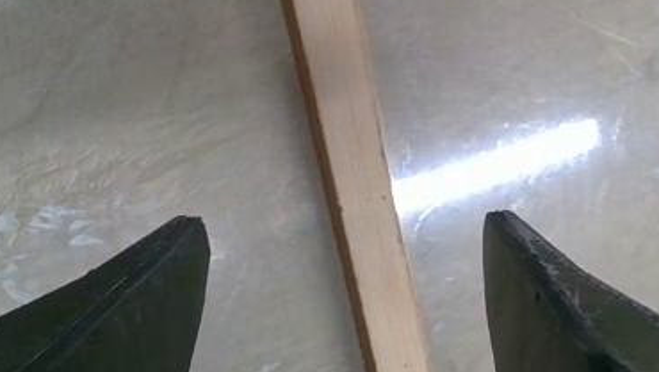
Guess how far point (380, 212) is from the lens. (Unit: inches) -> 8.0 in
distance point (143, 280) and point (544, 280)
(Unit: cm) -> 5.5 cm
